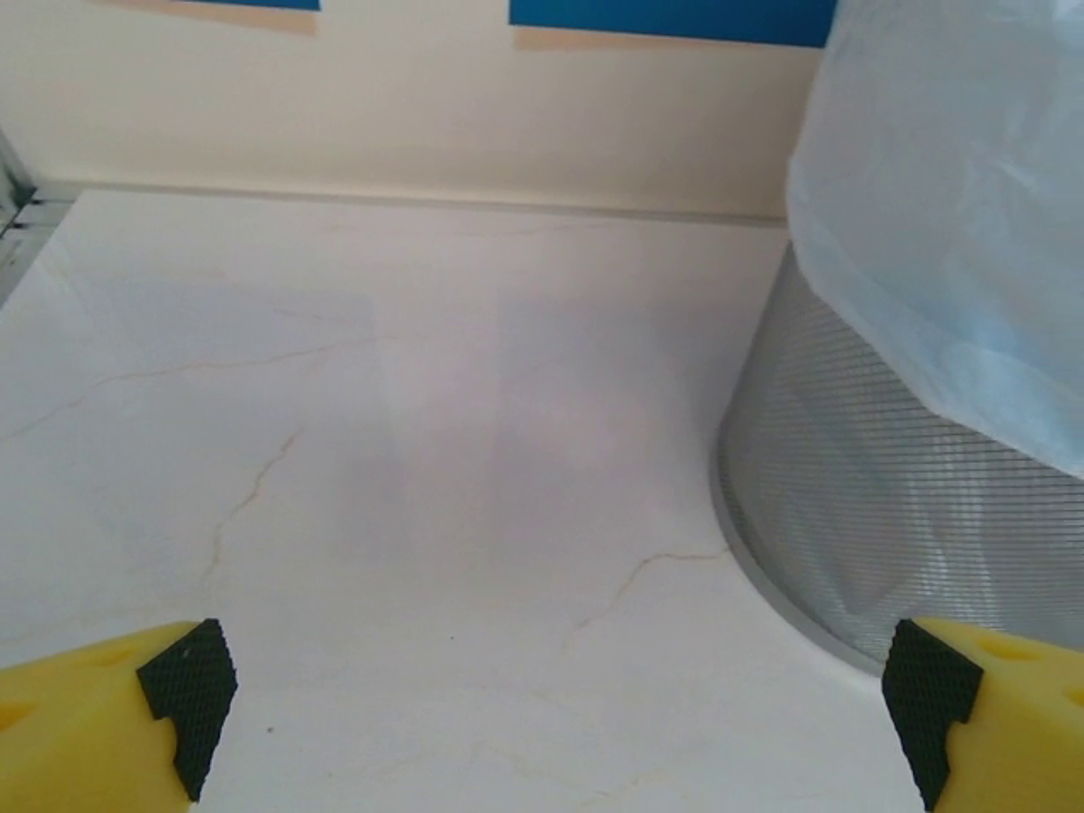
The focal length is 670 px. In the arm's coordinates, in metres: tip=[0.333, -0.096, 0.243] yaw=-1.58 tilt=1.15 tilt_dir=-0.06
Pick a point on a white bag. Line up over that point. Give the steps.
White bag: pixel (935, 193)
Where the gripper would land: below the picture
Gap right in the picture ≈ 0.090 m
Gap up in the picture ≈ 0.105 m
Picture right, in the arm's axes = (cos(yaw), sin(yaw)) = (cos(-1.58), sin(-1.58)) = (-0.009, -1.000)
Picture up, in the arm's axes = (-sin(yaw), cos(yaw)) = (1.000, -0.009)
Move = gap right × picture right + gap up × picture up = 0.090 × (-0.009, -1.000) + 0.105 × (1.000, -0.009) = (0.104, -0.091) m
Goal = tip + move = (0.333, -0.096) + (0.104, -0.091) = (0.437, -0.187) m
Distance to move = √(0.104² + (-0.091)²) = 0.138 m
Already lined up (within 0.02 m)? 0.138 ≥ 0.02, so no
